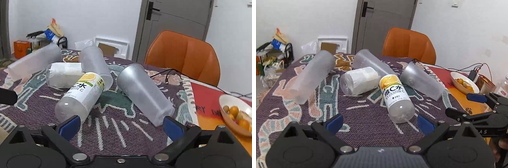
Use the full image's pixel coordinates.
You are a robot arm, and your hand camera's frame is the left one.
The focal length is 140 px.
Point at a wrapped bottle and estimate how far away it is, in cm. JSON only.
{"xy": [64, 74], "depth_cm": 32.2}
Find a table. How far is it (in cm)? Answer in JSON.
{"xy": [117, 128], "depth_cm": 26.5}
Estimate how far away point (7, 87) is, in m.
0.309
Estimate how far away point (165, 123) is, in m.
0.121
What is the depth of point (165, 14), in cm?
144.3
